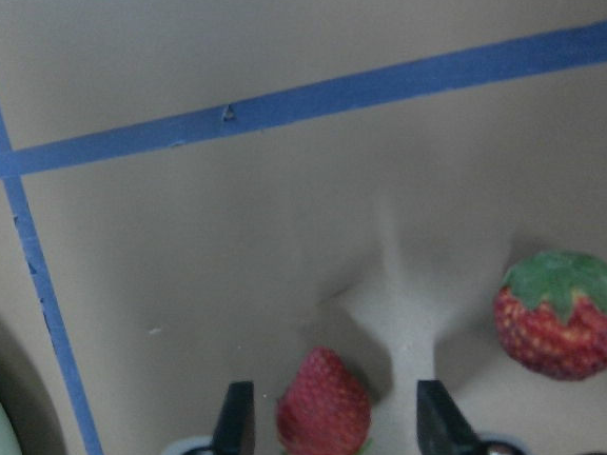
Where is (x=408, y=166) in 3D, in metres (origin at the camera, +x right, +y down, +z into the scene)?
(0.031, -0.018, 0.144)

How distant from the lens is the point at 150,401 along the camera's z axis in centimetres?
19.9

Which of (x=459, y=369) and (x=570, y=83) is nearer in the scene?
(x=570, y=83)

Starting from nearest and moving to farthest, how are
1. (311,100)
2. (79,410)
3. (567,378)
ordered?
(567,378) < (311,100) < (79,410)

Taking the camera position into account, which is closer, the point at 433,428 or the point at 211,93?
the point at 433,428

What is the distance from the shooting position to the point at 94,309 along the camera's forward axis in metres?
0.196

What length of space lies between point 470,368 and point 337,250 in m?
0.056

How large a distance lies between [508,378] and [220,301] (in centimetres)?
9.8

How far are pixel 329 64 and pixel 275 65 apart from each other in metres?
0.017

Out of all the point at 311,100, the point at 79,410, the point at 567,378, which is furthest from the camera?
the point at 79,410

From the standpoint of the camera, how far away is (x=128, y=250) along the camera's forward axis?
184 millimetres

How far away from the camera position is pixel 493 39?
0.129 meters

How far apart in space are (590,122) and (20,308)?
22.1 centimetres

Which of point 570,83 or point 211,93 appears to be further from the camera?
point 211,93

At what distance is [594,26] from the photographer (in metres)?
0.122

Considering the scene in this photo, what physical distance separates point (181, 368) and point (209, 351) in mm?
16

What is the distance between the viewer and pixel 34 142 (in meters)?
0.185

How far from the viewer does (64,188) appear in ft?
0.608

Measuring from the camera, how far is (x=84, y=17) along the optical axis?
16.5cm

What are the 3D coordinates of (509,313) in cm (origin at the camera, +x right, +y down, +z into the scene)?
(5.2, 2.2, 12.5)

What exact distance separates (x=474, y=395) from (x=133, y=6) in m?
0.166

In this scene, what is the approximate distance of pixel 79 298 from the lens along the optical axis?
0.197 m

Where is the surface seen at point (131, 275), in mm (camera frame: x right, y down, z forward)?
(-66, 18, 186)
